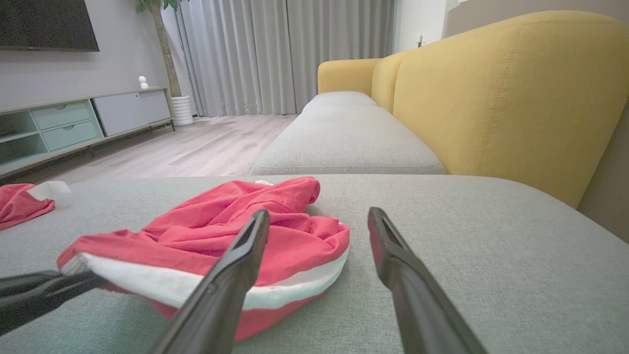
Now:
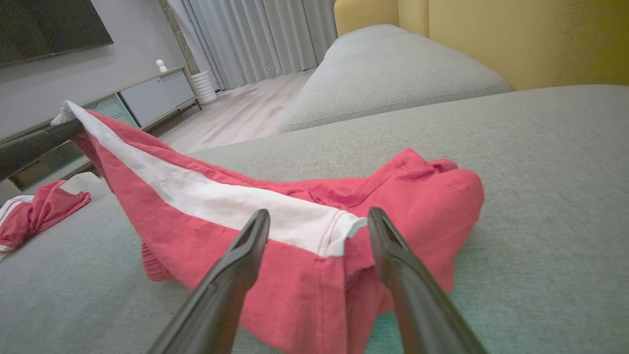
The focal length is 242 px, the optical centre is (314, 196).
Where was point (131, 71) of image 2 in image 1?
[110, 80]
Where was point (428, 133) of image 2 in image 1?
[370, 199]
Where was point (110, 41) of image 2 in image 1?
[95, 49]
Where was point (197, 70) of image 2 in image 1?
[179, 93]
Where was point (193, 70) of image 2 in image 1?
[175, 93]
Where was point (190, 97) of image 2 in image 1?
[166, 117]
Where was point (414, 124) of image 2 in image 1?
[362, 189]
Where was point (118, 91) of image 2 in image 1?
[91, 98]
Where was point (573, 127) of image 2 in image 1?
[470, 211]
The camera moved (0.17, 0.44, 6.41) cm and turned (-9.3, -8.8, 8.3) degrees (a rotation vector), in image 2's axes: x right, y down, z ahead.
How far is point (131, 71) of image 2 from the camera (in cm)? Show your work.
Match in image 1: (110, 80)
Lens distortion: too large to triangulate
Depth by eye ≈ 245.7 cm
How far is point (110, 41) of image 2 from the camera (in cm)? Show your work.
Match in image 1: (95, 49)
Lens distortion: too large to triangulate
Depth by eye ≈ 217.2 cm
